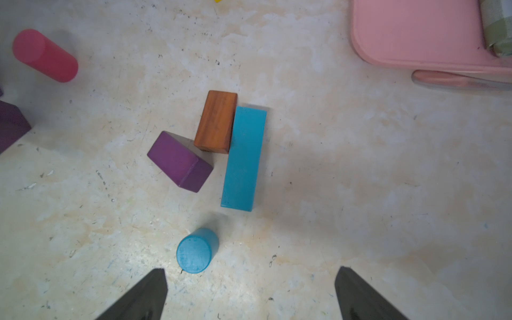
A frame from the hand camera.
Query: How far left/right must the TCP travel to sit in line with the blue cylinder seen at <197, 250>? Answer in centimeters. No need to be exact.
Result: Left by 5 cm.
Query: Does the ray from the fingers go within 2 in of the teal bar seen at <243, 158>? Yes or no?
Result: Yes.
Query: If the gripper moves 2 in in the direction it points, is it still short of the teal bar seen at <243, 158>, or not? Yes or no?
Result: Yes.
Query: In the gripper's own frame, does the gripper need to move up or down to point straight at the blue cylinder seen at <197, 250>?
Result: Down.
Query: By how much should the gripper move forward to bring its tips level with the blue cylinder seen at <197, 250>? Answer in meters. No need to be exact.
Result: 0.04 m.
